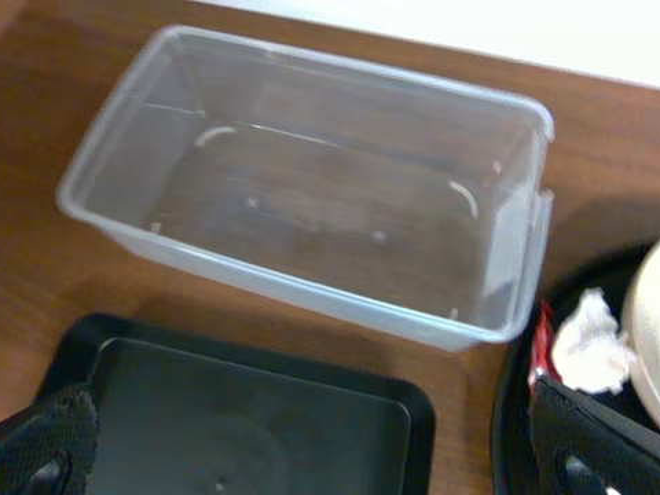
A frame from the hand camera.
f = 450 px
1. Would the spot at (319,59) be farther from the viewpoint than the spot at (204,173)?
nope
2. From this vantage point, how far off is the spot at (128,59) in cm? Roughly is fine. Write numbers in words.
forty-nine centimetres
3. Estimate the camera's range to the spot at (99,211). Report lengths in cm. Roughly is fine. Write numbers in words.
thirty-three centimetres
